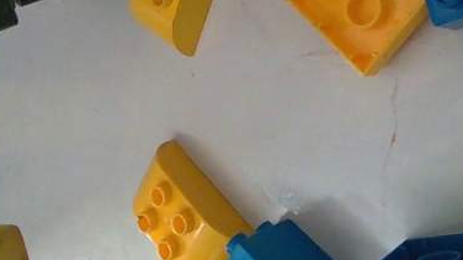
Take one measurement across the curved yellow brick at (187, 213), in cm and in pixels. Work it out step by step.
Physical size ≈ 3.4 cm
Edges: (155, 243), (215, 189)
Size in pixels = √((215 − 155)² + (243 − 189)²) = 81 px
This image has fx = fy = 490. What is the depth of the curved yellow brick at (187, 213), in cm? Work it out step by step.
Depth = focal length × physical size / size in pixels = 490 × 3.4 / 81 = 20.6 cm
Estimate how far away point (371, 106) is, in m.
0.168
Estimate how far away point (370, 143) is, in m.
0.169
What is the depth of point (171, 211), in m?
0.204
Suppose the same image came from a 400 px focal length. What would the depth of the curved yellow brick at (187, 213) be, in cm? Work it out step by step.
Depth = focal length × physical size / size in pixels = 400 × 3.4 / 81 = 16.8 cm
